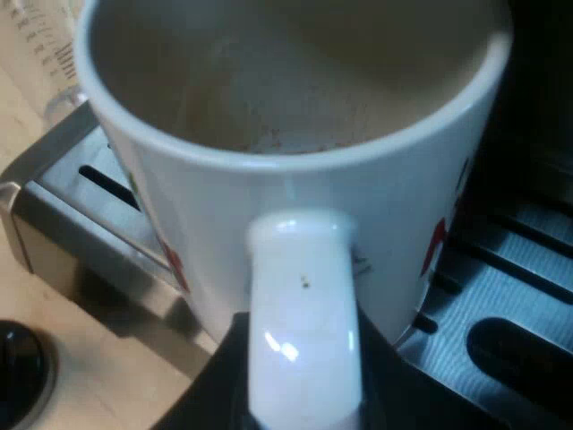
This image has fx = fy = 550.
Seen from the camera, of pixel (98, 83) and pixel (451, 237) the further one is pixel (451, 237).
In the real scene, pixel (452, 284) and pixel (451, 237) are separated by 0.7 inches, point to point.
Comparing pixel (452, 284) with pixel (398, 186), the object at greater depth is pixel (452, 284).
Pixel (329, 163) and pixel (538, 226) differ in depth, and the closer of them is pixel (329, 163).
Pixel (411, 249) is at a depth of 4.5 inches.
